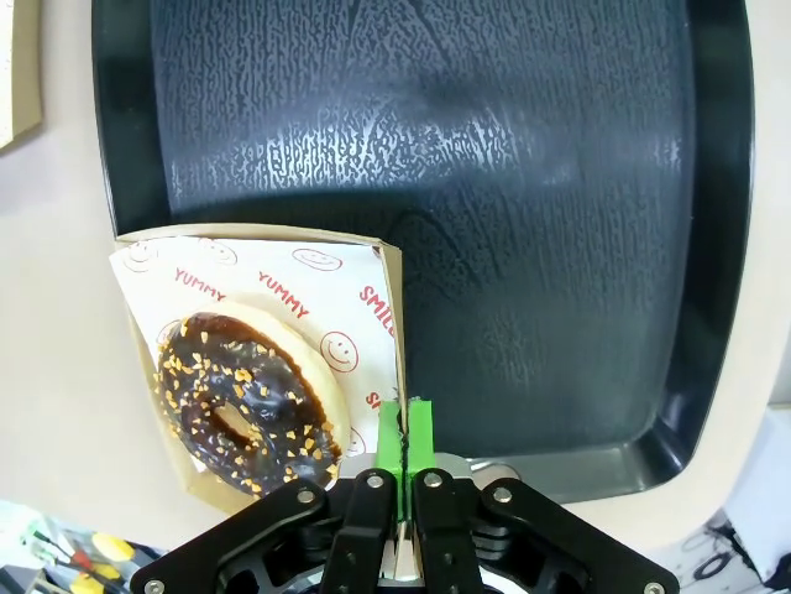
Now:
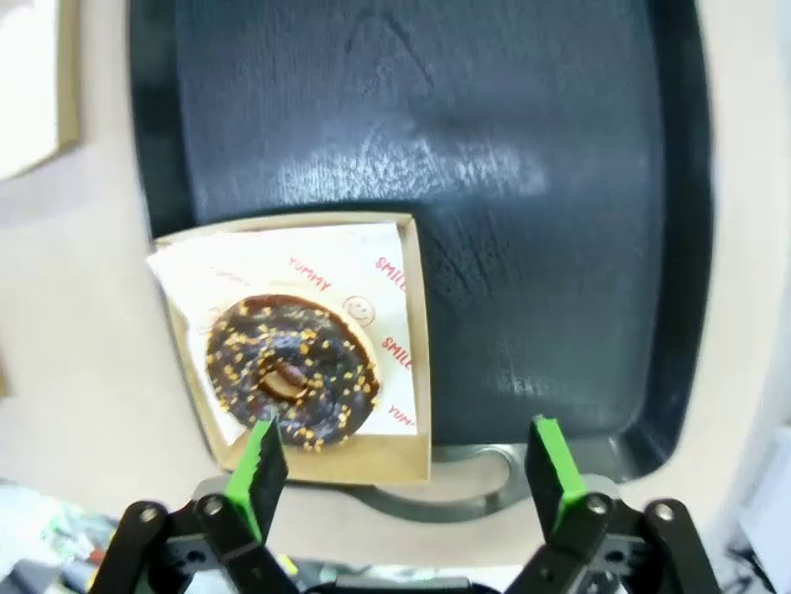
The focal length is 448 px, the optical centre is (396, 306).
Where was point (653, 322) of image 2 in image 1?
[674, 326]
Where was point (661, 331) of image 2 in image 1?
[683, 335]
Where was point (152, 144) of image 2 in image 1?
[120, 127]
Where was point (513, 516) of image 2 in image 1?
hidden
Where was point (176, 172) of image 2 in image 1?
[147, 159]
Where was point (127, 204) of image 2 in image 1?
[93, 196]
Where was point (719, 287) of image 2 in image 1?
[741, 289]
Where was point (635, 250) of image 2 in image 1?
[662, 250]
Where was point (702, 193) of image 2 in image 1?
[736, 193]
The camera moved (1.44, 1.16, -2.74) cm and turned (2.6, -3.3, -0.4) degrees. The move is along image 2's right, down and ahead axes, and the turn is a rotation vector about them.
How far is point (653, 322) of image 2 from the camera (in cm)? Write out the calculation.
Same point in image 1: (674, 326)
Lens distortion: too large to triangulate
Depth by eye ≈ 22.1 cm
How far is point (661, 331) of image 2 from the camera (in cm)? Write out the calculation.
Same point in image 1: (683, 335)
Lens distortion: too large to triangulate
Depth by eye ≈ 21.8 cm
